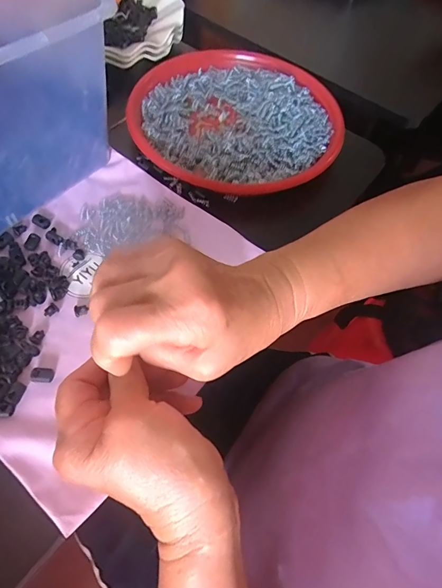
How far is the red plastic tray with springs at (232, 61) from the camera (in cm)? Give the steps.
Edges: (126, 122), (345, 123)
Actual size ≈ 24.9 cm
Size in the image = √((345 − 126)² + (123 − 122)²) = 219 px
Focal length ≈ 370 px
Distance from the camera = focal length × actual size ÷ size in the image = 370 × 24.9 ÷ 219 = 42.1 cm
